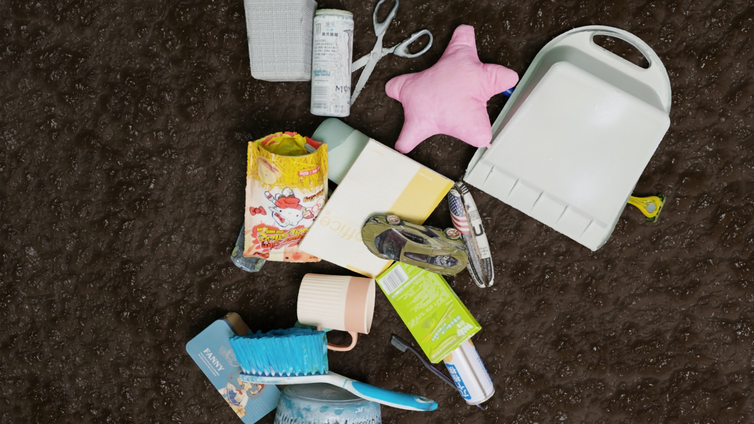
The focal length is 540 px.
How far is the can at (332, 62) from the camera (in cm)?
78.6
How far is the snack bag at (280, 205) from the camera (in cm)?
78.3
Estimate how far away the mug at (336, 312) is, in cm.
82.9
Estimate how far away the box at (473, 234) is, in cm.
79.8
